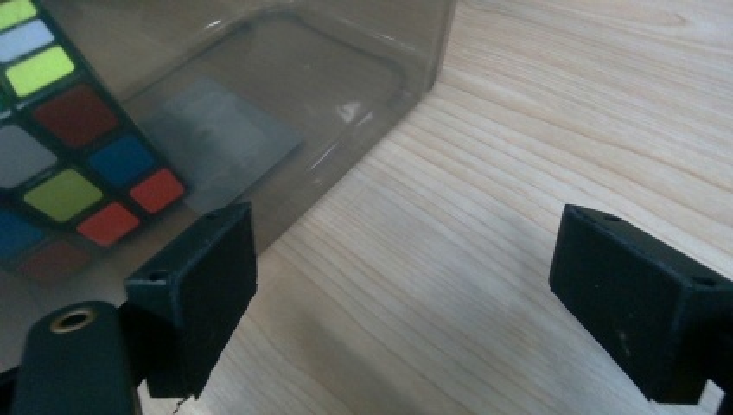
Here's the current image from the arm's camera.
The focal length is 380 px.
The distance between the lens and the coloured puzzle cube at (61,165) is 9.4 centimeters.
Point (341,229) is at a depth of 13.5 centimeters.
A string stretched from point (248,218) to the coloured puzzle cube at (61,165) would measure 5.1 centimeters.
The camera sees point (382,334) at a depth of 11.4 centimeters.
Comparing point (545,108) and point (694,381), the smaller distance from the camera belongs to point (694,381).
